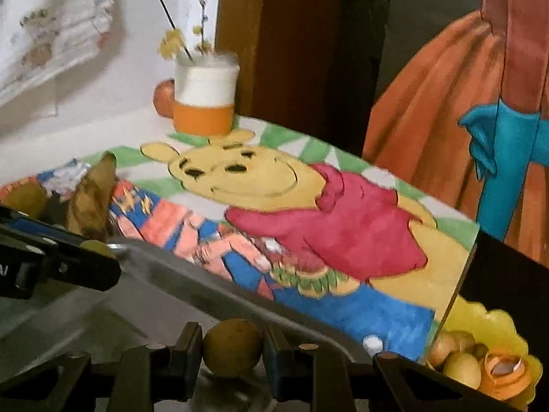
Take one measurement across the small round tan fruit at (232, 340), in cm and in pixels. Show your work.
True size ≈ 2.1 cm
Endpoints: (232, 319), (232, 378)
Size in pixels = 378 − 319 = 59 px
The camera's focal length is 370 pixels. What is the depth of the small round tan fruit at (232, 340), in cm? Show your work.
Distance = focal length × true size ÷ size in pixels = 370 × 2.1 ÷ 59 = 13.2 cm
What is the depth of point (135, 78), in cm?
49.7
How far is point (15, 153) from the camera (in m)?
0.381
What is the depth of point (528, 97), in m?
0.378
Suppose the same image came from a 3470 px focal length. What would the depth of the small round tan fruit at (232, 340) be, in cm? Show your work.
Distance = focal length × true size ÷ size in pixels = 3470 × 2.1 ÷ 59 = 123.5 cm
